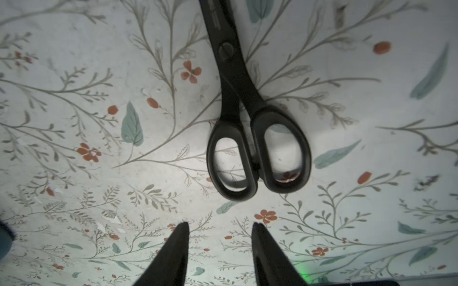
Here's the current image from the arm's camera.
* **fingertips to the black-handled scissors along approach axis:** 1.4 inches
